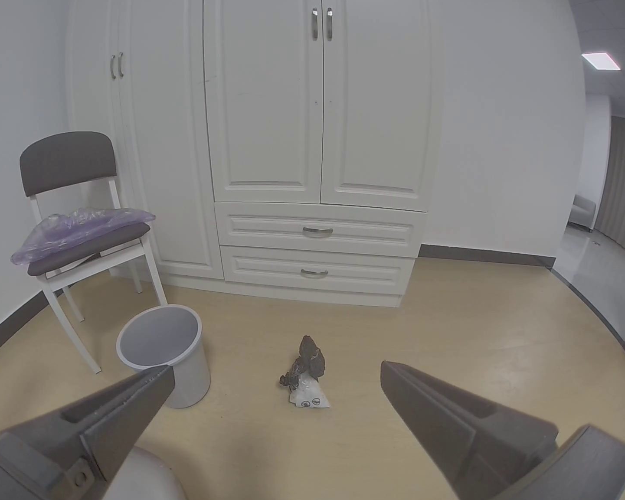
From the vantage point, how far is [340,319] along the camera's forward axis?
913 millimetres

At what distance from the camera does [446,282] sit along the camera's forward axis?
1.212m

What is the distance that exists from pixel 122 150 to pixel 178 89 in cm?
36.5

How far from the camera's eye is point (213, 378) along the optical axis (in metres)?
0.598

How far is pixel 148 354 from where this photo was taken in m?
0.512

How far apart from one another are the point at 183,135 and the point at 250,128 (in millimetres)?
261

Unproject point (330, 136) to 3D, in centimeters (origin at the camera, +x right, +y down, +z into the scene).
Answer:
(6.6, -36.6, 69.2)

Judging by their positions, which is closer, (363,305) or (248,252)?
(248,252)

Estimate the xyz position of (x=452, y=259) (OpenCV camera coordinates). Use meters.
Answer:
(0.981, 0.064, 1.479)

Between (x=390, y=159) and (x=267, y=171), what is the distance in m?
0.415

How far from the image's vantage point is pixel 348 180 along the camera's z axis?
755mm

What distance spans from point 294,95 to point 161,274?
0.997 meters

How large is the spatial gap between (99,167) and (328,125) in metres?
0.891

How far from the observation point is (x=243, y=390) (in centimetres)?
58.1

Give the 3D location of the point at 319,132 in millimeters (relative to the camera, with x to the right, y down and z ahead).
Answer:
(32, -379, 687)

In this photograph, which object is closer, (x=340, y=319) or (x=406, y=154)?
(x=406, y=154)

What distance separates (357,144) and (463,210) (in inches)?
40.77

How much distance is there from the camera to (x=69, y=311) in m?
0.684

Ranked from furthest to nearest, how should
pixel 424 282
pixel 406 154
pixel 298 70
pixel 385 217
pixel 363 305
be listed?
pixel 424 282 > pixel 363 305 > pixel 385 217 > pixel 406 154 > pixel 298 70

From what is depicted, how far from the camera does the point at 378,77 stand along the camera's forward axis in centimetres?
60.3

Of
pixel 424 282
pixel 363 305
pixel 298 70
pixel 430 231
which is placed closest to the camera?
pixel 298 70

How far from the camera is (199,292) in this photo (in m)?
0.985

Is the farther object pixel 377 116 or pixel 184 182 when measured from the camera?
pixel 184 182
